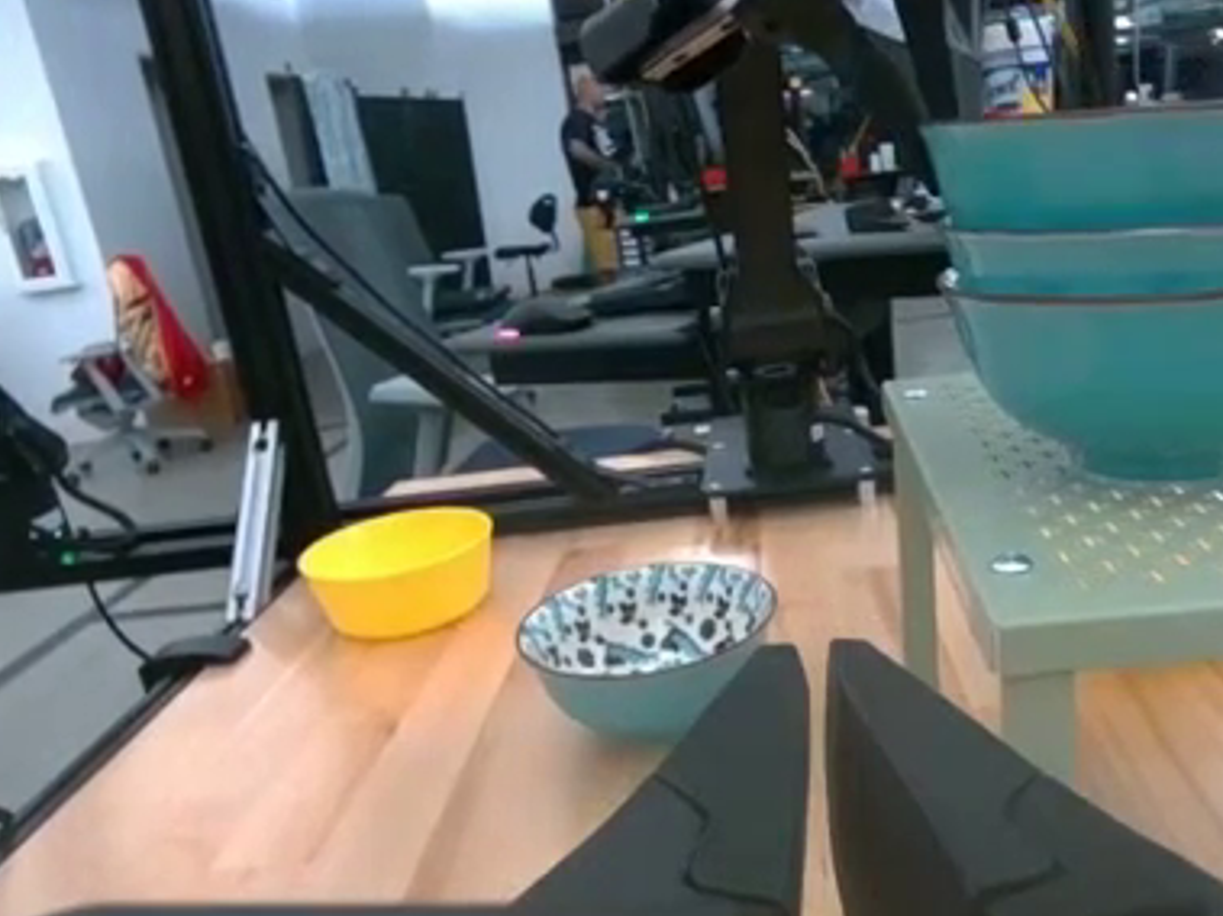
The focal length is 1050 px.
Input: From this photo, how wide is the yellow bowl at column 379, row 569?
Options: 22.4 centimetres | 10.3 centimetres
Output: 10.3 centimetres
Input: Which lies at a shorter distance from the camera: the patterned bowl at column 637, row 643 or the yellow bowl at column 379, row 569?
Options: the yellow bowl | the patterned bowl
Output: the patterned bowl
